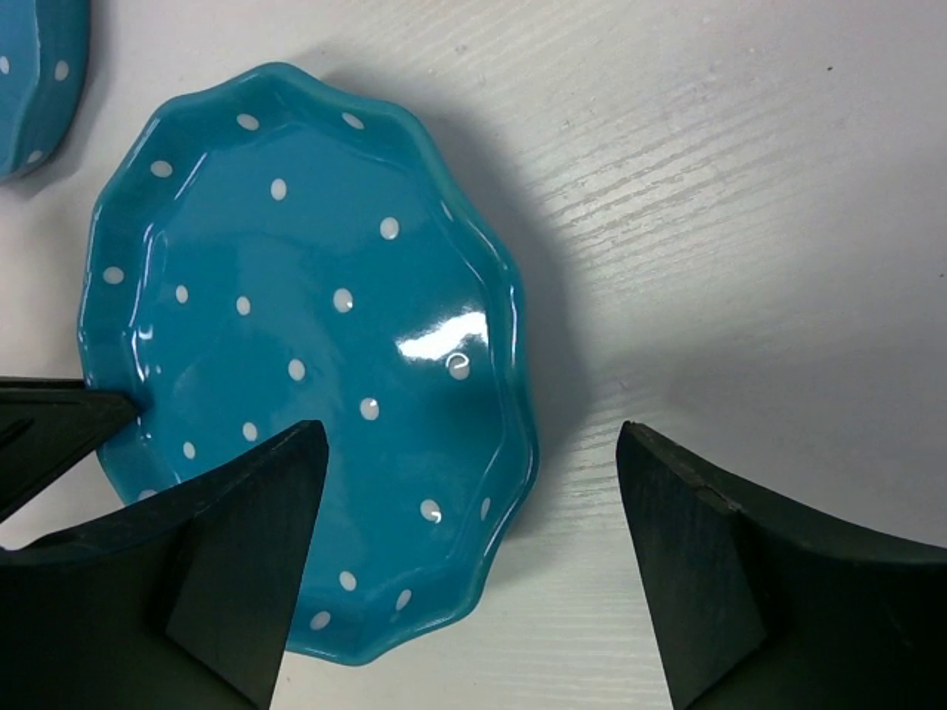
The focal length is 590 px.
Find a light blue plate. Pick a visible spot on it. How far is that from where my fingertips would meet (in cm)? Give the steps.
Where the fingertips would meet: at (468, 434), depth ≈ 14.9 cm
Light blue plate: at (293, 265), depth ≈ 20.0 cm
Ahead = object depth - fingertip depth = 20.0 - 14.9 = 5.1 cm
Right of the fingertips ≈ -6.0 cm
Down from the fingertips ≈ -5.1 cm
Total distance = √(ahead² + right² + down²) = √(5.1² + (-6.0)² + (-5.1)²) = 9.4 cm
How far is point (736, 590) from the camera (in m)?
0.080
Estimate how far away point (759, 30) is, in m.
0.133
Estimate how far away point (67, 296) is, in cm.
29.2
